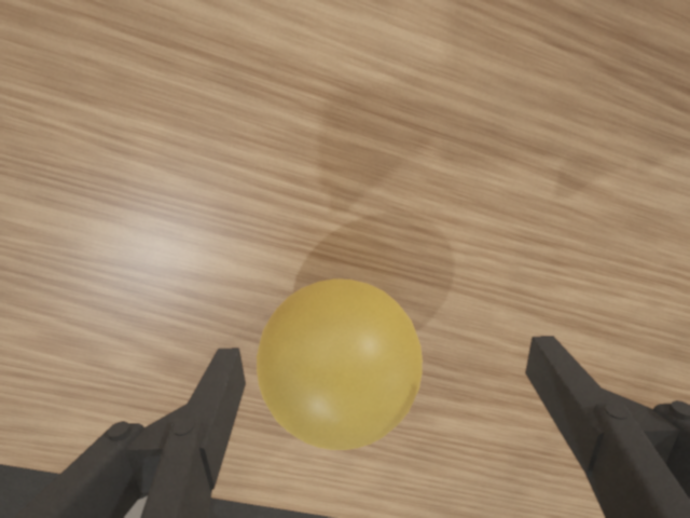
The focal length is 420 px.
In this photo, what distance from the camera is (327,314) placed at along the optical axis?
0.151 m

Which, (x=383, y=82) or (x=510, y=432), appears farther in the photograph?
(x=510, y=432)

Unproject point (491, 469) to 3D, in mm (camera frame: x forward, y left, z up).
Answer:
(262, -92, -132)

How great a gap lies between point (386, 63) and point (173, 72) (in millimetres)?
82

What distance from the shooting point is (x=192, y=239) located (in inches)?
7.38

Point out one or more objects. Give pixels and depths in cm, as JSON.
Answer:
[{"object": "ball", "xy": [339, 364], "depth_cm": 14.3}]

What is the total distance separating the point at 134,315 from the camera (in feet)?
0.666

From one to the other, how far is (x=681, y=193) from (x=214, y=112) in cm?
20.8

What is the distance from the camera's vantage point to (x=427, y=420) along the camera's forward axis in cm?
24.1

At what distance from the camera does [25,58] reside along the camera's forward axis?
0.154 meters

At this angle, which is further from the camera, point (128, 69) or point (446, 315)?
point (446, 315)

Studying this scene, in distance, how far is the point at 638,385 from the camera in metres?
0.237

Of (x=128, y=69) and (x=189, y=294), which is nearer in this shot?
(x=128, y=69)

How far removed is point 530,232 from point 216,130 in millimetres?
146

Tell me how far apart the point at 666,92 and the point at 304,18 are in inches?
5.84

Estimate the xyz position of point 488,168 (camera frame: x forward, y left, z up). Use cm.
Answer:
(18.0, -6.2, 3.9)

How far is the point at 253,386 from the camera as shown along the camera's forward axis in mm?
225

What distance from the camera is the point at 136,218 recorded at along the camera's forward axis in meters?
0.182
